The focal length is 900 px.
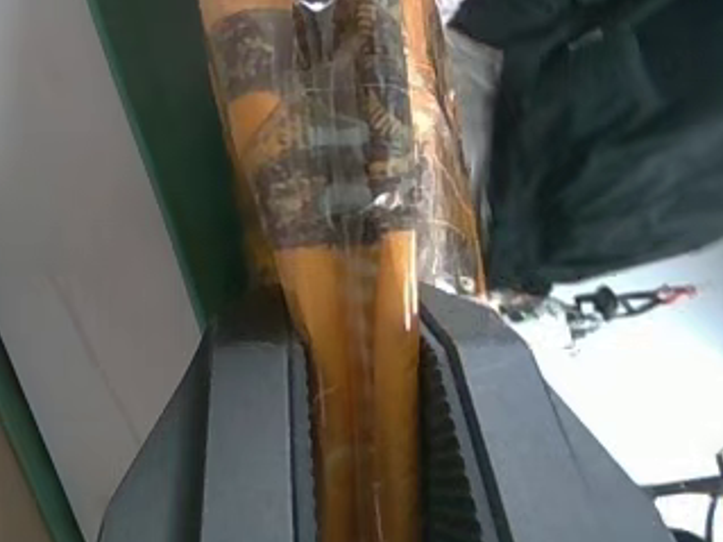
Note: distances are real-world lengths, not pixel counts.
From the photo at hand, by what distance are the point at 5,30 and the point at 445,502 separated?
0.240ft

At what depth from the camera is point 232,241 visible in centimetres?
10.7

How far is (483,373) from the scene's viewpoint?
2.94 inches

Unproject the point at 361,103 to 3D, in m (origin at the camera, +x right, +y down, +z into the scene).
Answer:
(0.000, -0.015, 0.080)

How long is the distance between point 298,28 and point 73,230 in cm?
4.5

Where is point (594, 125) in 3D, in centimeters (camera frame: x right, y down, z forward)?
(22.9, -14.5, 91.5)

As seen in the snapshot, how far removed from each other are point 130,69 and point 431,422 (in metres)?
0.050

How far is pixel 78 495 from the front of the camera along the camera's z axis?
0.129 metres

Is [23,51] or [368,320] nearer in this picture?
[368,320]

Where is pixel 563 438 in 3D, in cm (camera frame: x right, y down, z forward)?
(1.5, 1.3, 7.1)

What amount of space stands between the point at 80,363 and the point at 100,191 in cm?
2.7

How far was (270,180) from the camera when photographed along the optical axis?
0.080 metres

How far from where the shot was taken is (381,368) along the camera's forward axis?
0.078 m

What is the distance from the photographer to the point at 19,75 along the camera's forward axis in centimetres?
10.2

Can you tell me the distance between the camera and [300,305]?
0.078 metres

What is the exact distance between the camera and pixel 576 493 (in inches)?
2.64

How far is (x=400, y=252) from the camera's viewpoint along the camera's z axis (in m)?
0.079
